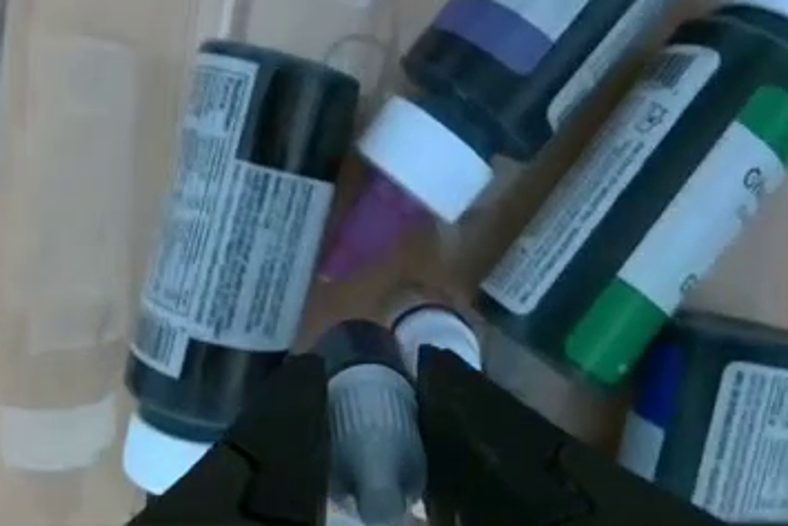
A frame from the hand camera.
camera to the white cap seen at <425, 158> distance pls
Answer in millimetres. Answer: 143 mm
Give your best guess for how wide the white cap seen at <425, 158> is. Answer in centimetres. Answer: 1.5 cm
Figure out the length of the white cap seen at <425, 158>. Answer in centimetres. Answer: 2.6 cm
